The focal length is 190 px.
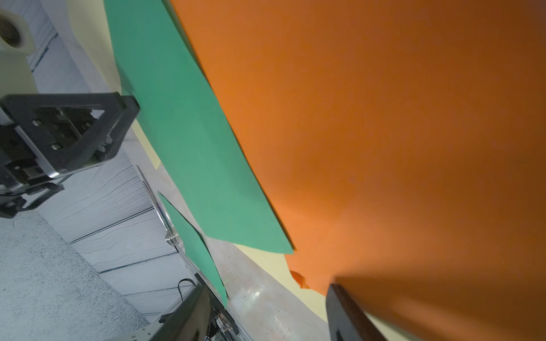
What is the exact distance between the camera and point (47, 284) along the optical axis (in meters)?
0.507

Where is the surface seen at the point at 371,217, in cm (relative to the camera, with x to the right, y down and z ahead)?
(3.2, 1.1, 6.0)

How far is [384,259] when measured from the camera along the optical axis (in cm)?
6.4

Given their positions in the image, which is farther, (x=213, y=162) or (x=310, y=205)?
(x=213, y=162)

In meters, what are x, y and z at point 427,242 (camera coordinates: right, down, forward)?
(0.042, 0.016, 0.051)

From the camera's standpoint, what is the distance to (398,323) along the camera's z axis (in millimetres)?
73

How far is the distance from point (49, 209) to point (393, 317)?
71.7 centimetres

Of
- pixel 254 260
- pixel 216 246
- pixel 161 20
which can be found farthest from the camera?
pixel 216 246

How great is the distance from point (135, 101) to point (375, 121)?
0.731ft

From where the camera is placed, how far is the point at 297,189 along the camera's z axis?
80mm

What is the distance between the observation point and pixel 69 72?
1.388 feet

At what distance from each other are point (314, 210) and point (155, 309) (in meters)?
0.934

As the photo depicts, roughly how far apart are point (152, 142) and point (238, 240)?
0.158 meters

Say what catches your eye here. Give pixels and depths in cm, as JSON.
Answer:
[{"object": "orange paper", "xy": [384, 118], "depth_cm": 4.5}]

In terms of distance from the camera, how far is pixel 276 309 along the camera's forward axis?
180mm

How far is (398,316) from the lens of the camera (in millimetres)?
71

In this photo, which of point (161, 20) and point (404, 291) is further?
point (161, 20)

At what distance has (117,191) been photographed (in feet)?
1.819
